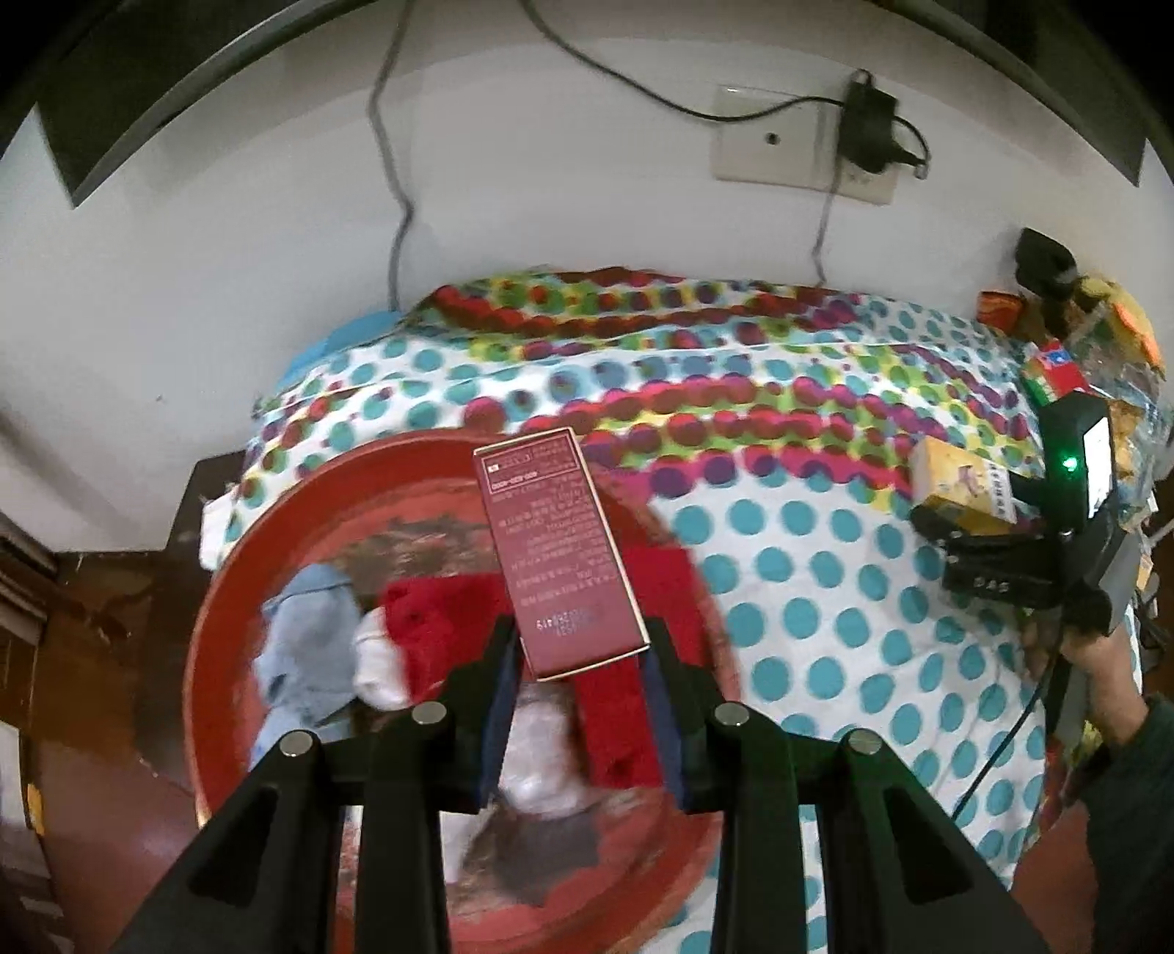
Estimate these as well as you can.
Question: Is the width of the dark red box at pixel (564, 574) small enough for fingers that open to 4cm? (yes/no)
Answer: yes

Question: Is the red cloth at pixel (438, 617) positioned nearer to the camera than the red tray at pixel (393, 508), or farther away from it? Answer with closer or farther.
Answer: closer

Question: Identify the direction, left or right, in which the red tray at pixel (393, 508) must move to be horizontally centred in the picture.
Answer: right

Question: If the dark red box at pixel (564, 574) marks the destination, how far should the red cloth at pixel (438, 617) travel left/right, up/down and forward/back as the camera sees it? Measure in cm.
Answer: 5.3 right / 2.8 up / 6.5 back

